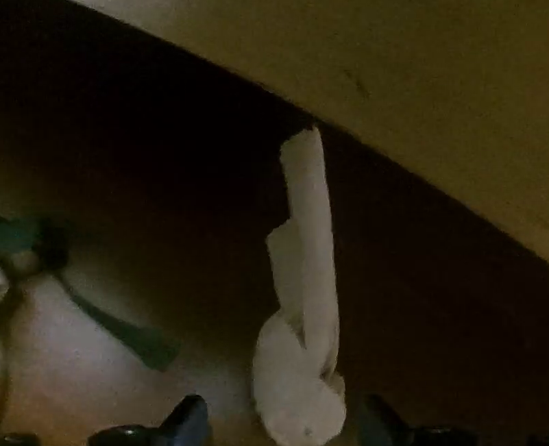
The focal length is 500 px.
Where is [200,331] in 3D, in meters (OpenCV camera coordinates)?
(-0.036, 0.052, 0.240)

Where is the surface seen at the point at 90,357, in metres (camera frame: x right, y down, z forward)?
(-0.089, 0.063, 0.229)

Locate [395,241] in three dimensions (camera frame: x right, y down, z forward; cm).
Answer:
(6.5, 0.9, 27.0)

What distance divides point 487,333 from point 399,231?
0.07m

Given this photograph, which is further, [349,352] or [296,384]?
[349,352]

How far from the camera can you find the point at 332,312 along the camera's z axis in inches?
8.33

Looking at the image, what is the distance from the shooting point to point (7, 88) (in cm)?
27.2

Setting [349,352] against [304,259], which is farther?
[349,352]

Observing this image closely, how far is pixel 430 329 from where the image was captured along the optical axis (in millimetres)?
256

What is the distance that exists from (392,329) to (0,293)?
194mm

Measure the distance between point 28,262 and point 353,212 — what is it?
172 millimetres

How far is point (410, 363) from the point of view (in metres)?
0.25

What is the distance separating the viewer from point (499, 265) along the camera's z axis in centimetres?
27.4

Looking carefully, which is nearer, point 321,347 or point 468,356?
point 321,347

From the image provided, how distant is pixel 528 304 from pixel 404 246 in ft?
0.28

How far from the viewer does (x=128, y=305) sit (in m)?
0.24

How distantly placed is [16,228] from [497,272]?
0.26 m

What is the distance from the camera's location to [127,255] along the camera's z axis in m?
0.25

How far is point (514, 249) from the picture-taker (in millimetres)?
279

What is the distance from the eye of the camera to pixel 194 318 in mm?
242
